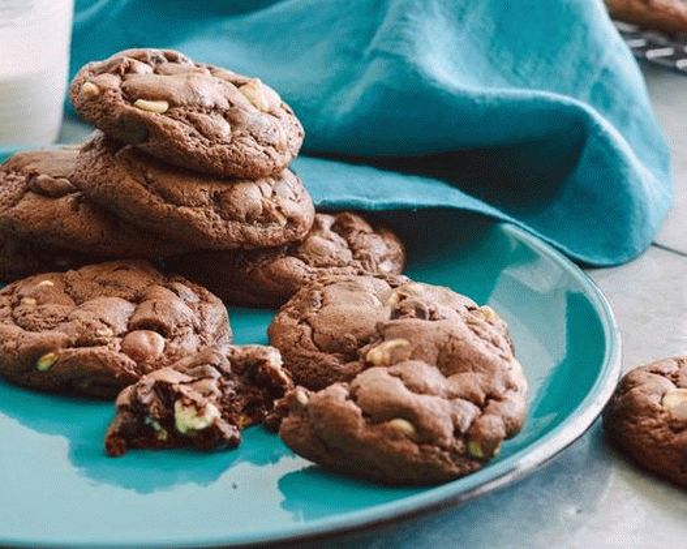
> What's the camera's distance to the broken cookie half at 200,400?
55.8 centimetres
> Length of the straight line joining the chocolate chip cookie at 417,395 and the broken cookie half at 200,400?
6.7 centimetres
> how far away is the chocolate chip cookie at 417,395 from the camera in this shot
53.4 centimetres
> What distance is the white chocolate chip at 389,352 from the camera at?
55.0 centimetres
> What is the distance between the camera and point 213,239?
62.3 centimetres
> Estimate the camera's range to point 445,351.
54.9 centimetres
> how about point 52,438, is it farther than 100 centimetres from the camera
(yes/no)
no
